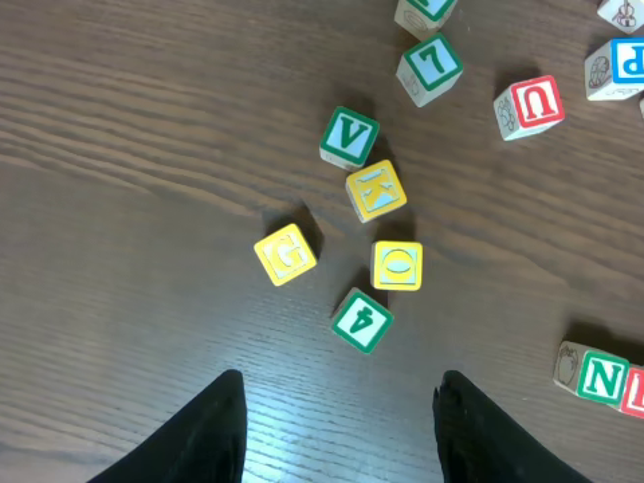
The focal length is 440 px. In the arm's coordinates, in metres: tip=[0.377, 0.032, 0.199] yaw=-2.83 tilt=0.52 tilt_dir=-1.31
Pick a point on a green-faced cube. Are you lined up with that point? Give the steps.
Green-faced cube: at (431, 65)
Going straight down, the gripper lands at: (326, 308)
Error right in the image ≈ 0.064 m
Error up in the image ≈ 0.158 m
Image right, in the arm's axes = (cos(yaw), sin(yaw)) = (cos(-2.83), sin(-2.83)) = (-0.952, -0.307)
Image up, in the arm's axes = (-sin(yaw), cos(yaw)) = (0.307, -0.952)
Move = error right × image right + error up × image up = 0.064 × (-0.952, -0.307) + 0.158 × (0.307, -0.952) = (-0.012, -0.170) m
Goal = tip + move = (0.377, 0.032) + (-0.012, -0.170) = (0.365, -0.138) m
Length of the move = √((-0.012)² + (-0.170)²) = 0.170 m
Lined up (within 0.02 m)? 0.170 ≥ 0.02, so no
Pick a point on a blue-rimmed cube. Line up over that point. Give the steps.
Blue-rimmed cube: at (621, 67)
Going straight down, the gripper lands at: (326, 308)
Error right in the image ≈ 0.189 m
Error up in the image ≈ 0.159 m
Image right, in the arm's axes = (cos(yaw), sin(yaw)) = (cos(-2.83), sin(-2.83)) = (-0.952, -0.307)
Image up, in the arm's axes = (-sin(yaw), cos(yaw)) = (0.307, -0.952)
Move = error right × image right + error up × image up = 0.189 × (-0.952, -0.307) + 0.159 × (0.307, -0.952) = (-0.131, -0.209) m
Goal = tip + move = (0.377, 0.032) + (-0.131, -0.209) = (0.246, -0.177) m
Length of the move = √((-0.131)² + (-0.209)²) = 0.247 m
Lined up before the move (within 0.02 m)? 0.247 ≥ 0.02, so no
